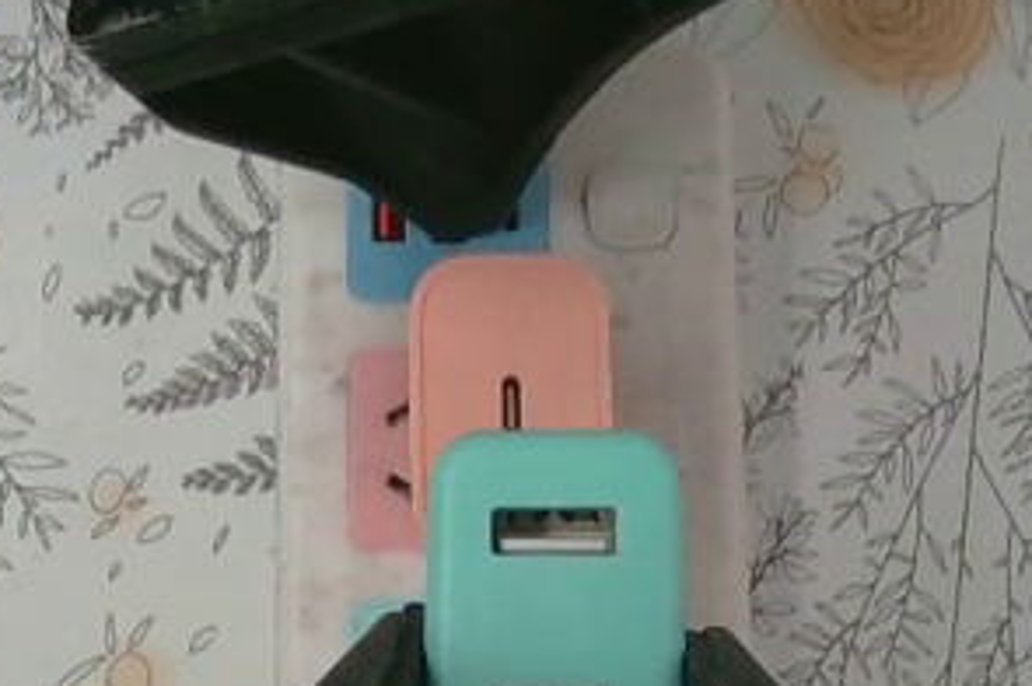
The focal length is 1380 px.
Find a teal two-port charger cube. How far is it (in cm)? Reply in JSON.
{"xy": [554, 526], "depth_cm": 13.7}
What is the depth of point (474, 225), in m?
0.222
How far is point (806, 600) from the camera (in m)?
0.261
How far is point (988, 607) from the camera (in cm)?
26.4
